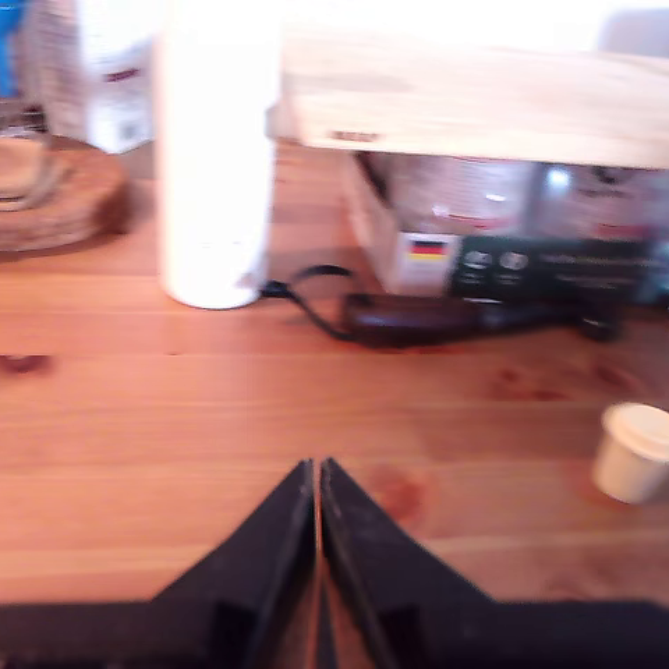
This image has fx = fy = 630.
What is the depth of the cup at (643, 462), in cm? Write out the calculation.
True size ≈ 5.0 cm
Edge pixels: (637, 503), (653, 408)
Apparent size = √((653 - 637)² + (503 - 408)²) = 96 px
Depth = focal length × true size / apparent size = 630 × 5.0 / 96 = 32.8 cm
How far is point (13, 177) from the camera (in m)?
0.478
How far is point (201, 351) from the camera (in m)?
0.402
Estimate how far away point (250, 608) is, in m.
0.075
